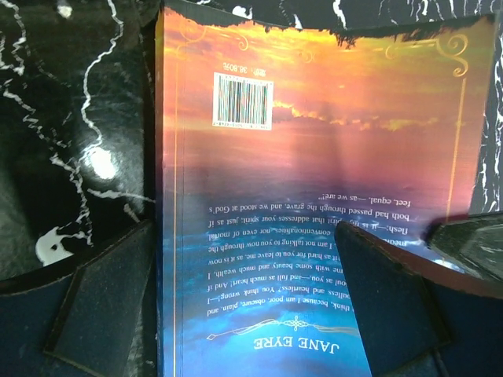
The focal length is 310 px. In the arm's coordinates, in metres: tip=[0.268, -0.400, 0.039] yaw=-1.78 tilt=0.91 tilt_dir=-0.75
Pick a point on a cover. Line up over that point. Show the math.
Cover: pixel (295, 131)
Where the gripper would land: (246, 230)
Gap right in the image ~ 0.026 m
Gap up in the image ~ 0.049 m
Image right, in the arm's axes = (cos(yaw), sin(yaw)) = (cos(-1.78), sin(-1.78)) = (-0.208, -0.978)
Image up, in the arm's axes = (-sin(yaw), cos(yaw)) = (0.978, -0.208)
Move = gap right * image right + gap up * image up = 0.026 * (-0.208, -0.978) + 0.049 * (0.978, -0.208) = (0.043, -0.036) m
Target = tip + move = (0.268, -0.400) + (0.043, -0.036) = (0.311, -0.436) m
Length of the move = sqrt(0.043**2 + (-0.036)**2) = 0.056 m
Already lined up (within 0.02 m)? 0.056 >= 0.02, so no
